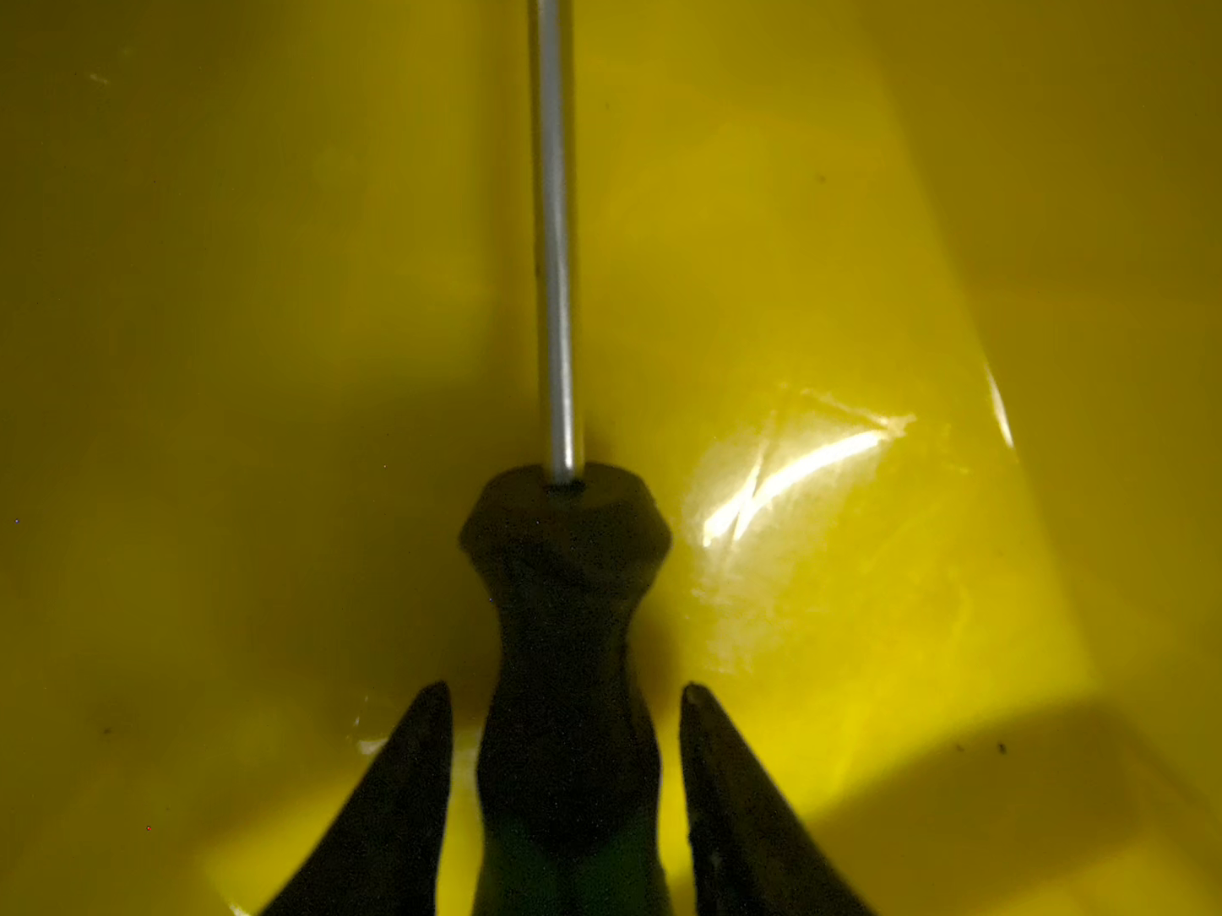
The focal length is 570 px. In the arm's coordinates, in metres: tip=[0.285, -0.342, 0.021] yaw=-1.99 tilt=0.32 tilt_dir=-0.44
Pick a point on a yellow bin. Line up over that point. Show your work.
Yellow bin: pixel (985, 181)
Spot straight below the gripper: (570, 738)
Error right in the image ~ 0.055 m
Error up in the image ~ 0.080 m
Image right, in the arm's axes = (cos(yaw), sin(yaw)) = (cos(-1.99), sin(-1.99)) = (-0.407, -0.913)
Image up, in the arm's axes = (-sin(yaw), cos(yaw)) = (0.913, -0.407)
Move = error right * image right + error up * image up = 0.055 * (-0.407, -0.913) + 0.080 * (0.913, -0.407) = (0.051, -0.083) m
Target = tip + move = (0.285, -0.342) + (0.051, -0.083) = (0.336, -0.425) m
Length of the move = sqrt(0.051**2 + (-0.083)**2) = 0.097 m
Already lined up (within 0.02 m)? 0.097 >= 0.02, so no
